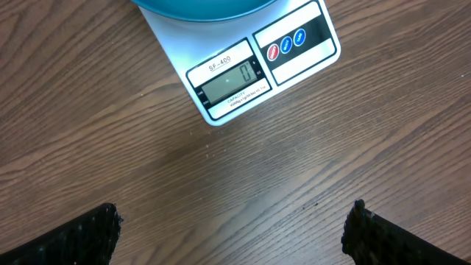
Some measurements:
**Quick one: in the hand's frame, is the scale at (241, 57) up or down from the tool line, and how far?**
Up: 36 millimetres

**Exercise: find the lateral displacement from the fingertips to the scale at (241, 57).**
Right: 5 millimetres

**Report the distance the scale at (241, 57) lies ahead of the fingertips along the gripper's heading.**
165 millimetres

